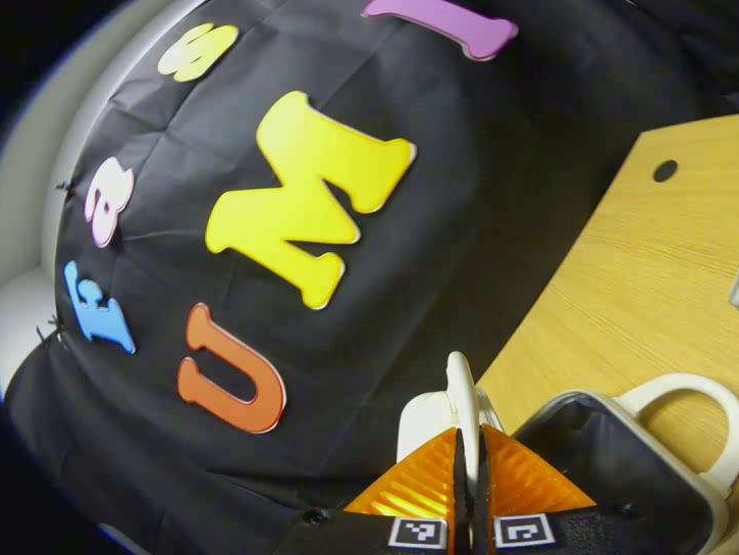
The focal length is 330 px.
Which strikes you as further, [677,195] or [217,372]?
[217,372]

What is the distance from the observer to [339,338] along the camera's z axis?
0.569 m

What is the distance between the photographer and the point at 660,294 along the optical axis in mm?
273

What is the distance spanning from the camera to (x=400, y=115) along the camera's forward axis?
0.480 m

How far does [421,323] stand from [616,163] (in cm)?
49.5

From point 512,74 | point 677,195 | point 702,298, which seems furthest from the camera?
point 512,74

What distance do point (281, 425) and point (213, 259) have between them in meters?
0.410

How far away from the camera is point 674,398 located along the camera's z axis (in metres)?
0.187

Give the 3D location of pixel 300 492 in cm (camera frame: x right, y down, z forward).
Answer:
(-23.7, 60.4, 65.3)

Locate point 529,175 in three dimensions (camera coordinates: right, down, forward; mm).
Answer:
(253, -198, 463)

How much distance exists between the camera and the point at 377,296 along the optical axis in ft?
1.783

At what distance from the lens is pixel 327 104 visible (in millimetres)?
496

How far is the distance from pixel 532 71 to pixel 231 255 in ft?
2.181

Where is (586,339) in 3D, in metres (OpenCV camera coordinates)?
(0.296, 0.100, 0.366)

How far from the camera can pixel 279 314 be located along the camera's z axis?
1.907 feet

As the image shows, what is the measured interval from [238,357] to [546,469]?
64.4cm

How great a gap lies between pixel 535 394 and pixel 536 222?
0.320m

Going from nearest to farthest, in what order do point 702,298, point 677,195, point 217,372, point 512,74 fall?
point 702,298
point 677,195
point 512,74
point 217,372

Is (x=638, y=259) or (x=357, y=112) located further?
(x=357, y=112)

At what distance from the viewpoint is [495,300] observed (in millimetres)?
514

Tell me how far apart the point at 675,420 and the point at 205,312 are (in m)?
0.775

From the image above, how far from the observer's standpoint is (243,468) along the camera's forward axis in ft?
2.153

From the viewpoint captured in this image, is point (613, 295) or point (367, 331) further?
point (367, 331)
